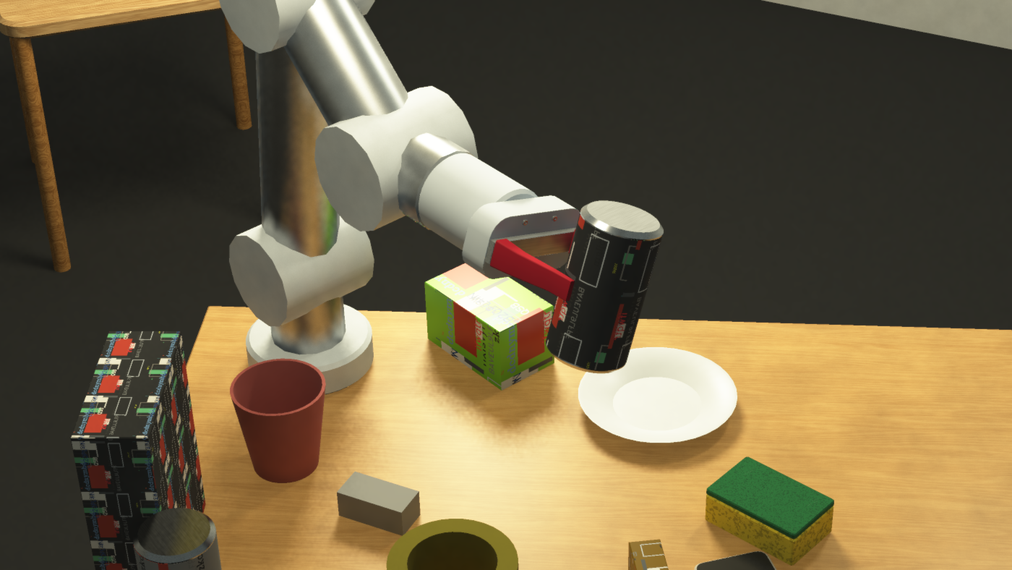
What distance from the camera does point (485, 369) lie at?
6.250 feet

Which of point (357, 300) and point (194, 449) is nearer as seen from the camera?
point (194, 449)

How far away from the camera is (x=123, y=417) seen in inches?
61.28

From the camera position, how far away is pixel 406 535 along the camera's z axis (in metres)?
1.650

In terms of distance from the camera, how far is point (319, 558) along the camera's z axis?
1701mm

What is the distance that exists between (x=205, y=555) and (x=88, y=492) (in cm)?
11.4

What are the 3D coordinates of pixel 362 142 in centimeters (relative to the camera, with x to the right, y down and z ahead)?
(-11.9, -11.8, 160.6)

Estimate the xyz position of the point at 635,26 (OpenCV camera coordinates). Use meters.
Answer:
(0.263, -0.526, 3.943)

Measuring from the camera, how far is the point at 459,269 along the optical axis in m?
1.950

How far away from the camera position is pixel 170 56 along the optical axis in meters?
3.879

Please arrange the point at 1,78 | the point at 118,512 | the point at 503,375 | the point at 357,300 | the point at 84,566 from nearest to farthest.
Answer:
the point at 118,512
the point at 503,375
the point at 84,566
the point at 357,300
the point at 1,78

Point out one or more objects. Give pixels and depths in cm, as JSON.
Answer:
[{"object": "can", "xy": [604, 286], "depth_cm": 147.7}, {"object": "block", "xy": [379, 503], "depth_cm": 171.7}]

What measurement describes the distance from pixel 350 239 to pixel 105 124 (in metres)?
1.915

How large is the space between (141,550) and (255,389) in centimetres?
29.3

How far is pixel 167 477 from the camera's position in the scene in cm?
160.4

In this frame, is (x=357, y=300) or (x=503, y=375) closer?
(x=503, y=375)

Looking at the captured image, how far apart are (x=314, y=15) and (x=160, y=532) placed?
17.81 inches

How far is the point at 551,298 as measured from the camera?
3.133m
